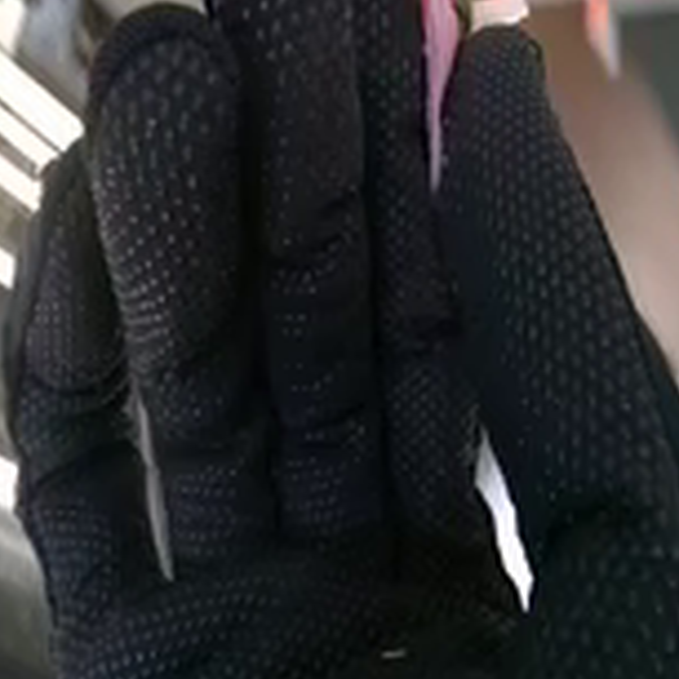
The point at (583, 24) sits 27.0 centimetres from the camera.
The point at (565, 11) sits 26.8 centimetres from the camera.
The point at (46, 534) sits 9.4 centimetres from the camera.
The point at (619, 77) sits 28.3 centimetres from the camera.
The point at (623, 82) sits 28.5 centimetres from the camera.
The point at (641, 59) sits 26.5 centimetres from the camera.
